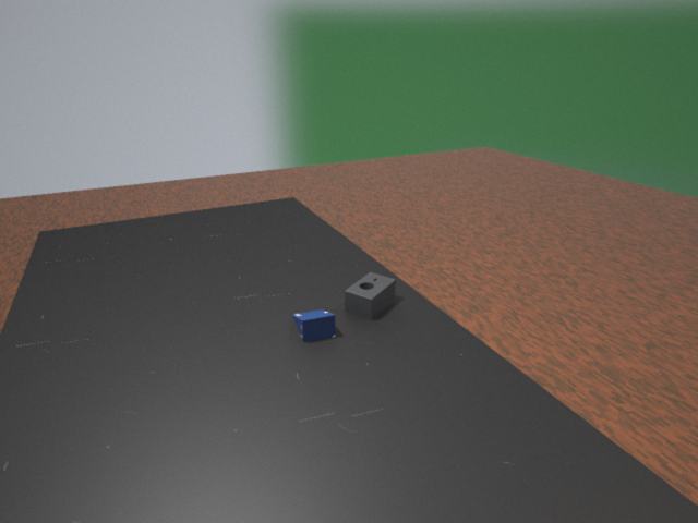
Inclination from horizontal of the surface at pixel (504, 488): 0°
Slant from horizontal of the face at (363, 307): 90°
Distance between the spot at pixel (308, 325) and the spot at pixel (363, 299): 4 inches
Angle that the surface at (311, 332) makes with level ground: 90°
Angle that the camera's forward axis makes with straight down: 65°
